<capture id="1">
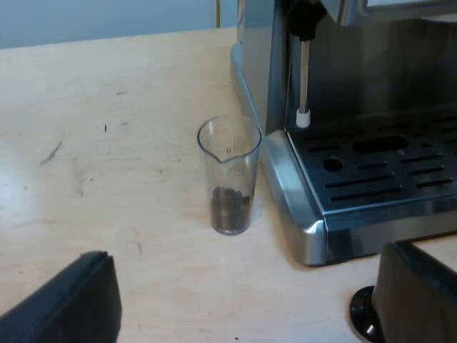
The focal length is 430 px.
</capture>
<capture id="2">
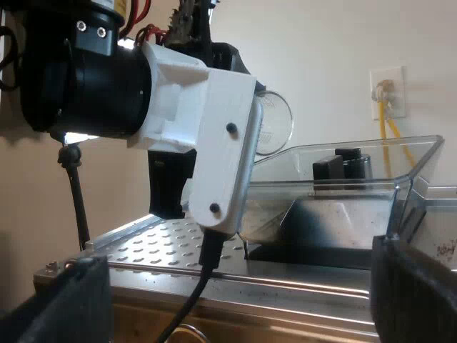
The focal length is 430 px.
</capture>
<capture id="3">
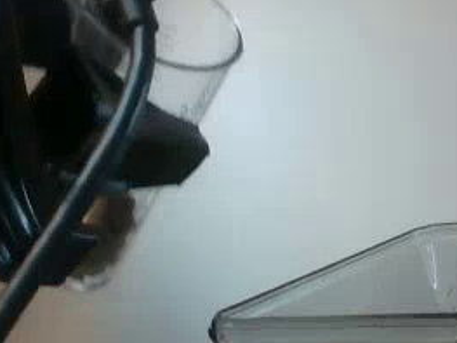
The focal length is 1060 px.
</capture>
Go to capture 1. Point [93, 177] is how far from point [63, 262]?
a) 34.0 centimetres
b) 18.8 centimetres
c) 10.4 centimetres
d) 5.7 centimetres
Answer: c
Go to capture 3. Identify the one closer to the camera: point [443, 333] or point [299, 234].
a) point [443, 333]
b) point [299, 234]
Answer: a
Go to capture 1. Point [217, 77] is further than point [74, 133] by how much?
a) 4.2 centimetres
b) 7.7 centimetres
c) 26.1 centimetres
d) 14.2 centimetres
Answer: b
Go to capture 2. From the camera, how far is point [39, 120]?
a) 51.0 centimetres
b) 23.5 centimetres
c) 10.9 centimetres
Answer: b
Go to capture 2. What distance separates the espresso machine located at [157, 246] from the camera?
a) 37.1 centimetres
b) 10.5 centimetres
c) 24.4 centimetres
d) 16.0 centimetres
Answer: a
